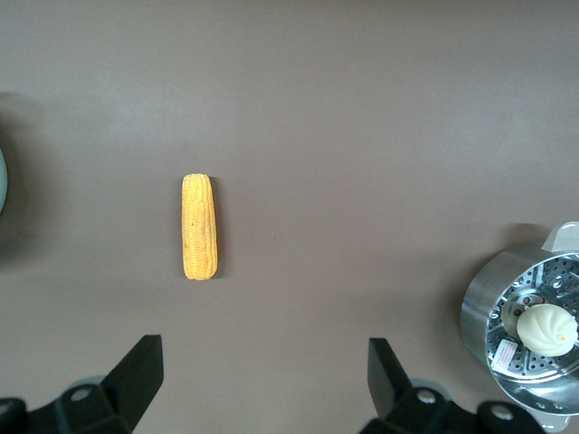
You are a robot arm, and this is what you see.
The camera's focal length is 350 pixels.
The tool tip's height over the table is 37.8 centimeters.
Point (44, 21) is 0.0 centimeters above the table.
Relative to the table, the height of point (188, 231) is 4.5 centimeters.
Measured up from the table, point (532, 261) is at 6.1 centimeters.
